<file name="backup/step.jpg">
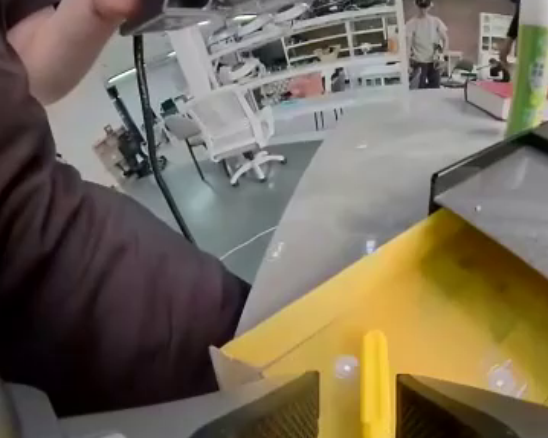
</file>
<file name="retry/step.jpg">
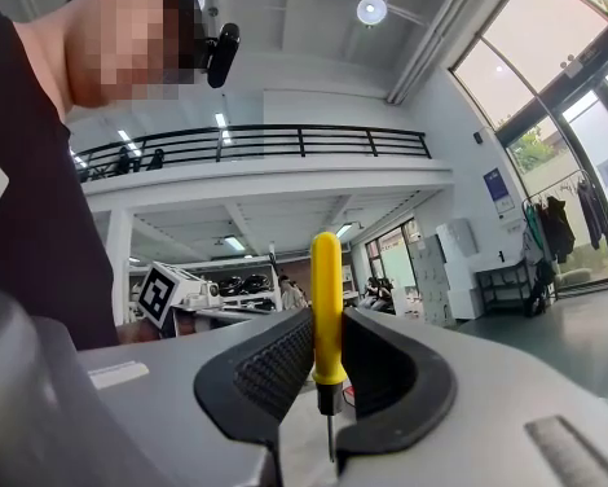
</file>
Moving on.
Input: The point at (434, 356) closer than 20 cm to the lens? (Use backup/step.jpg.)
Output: yes
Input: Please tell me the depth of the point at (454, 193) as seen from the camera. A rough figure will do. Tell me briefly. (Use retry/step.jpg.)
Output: 288 cm.
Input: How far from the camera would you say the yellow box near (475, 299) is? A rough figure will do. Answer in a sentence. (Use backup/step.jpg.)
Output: I'd say 11 cm.
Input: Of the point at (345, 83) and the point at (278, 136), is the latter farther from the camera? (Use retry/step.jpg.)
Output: no
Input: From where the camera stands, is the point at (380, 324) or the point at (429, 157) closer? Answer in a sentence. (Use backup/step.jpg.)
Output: The closer one is the point at (380, 324).
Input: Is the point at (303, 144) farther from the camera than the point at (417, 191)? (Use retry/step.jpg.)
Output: no
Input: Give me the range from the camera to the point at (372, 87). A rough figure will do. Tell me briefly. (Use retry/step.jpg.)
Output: About 343 cm from the camera.
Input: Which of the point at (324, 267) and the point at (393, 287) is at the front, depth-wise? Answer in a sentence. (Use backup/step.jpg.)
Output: The nearer one is the point at (393, 287).
